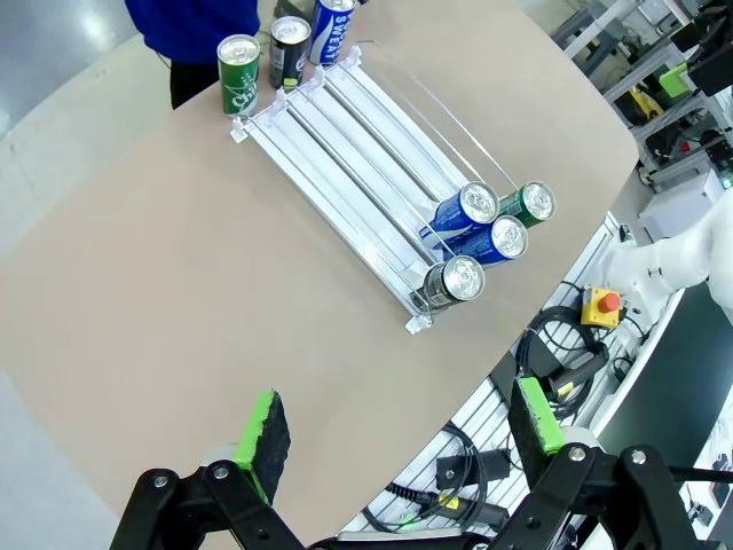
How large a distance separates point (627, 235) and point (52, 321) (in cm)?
115.4

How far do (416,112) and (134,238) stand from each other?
1.519ft

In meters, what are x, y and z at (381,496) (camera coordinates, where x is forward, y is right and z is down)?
(0.646, 0.028, 0.373)

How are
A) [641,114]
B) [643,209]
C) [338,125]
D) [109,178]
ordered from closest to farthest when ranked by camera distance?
[109,178] < [338,125] < [641,114] < [643,209]

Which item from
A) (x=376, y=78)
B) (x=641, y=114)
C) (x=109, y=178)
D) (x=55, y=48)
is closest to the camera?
(x=109, y=178)

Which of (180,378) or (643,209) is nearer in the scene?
(180,378)

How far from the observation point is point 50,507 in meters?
1.02

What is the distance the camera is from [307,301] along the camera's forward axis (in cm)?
53.6

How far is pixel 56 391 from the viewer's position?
0.43m

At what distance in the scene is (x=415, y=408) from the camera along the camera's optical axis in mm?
549

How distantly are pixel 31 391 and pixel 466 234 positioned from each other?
622 mm

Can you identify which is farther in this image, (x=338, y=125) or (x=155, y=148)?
(x=338, y=125)

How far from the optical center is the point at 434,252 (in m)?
0.58

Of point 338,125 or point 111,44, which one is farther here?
point 111,44

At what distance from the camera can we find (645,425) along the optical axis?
28.80 inches

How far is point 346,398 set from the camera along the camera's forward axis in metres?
0.53

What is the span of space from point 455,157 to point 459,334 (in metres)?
0.28

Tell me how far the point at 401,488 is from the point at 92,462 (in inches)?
19.49

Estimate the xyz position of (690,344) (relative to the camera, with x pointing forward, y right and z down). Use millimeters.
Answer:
(810, 815, 164)

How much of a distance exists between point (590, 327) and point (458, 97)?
1.767 feet

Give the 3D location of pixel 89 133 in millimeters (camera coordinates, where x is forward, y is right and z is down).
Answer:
(1304, -1077, -568)

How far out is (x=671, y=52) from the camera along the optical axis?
1325 mm

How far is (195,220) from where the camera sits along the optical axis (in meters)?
0.52
